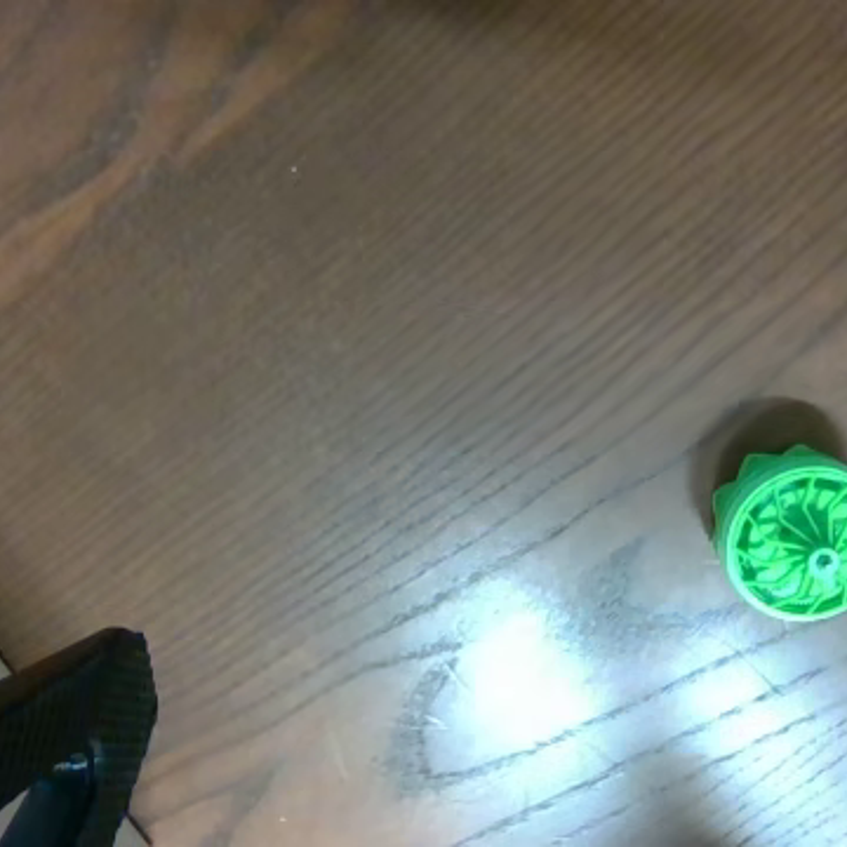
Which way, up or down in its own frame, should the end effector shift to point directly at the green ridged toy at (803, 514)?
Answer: down
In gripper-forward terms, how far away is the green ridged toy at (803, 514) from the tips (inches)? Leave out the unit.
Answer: 4.9
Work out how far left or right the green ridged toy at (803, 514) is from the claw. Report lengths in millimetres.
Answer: right: 88
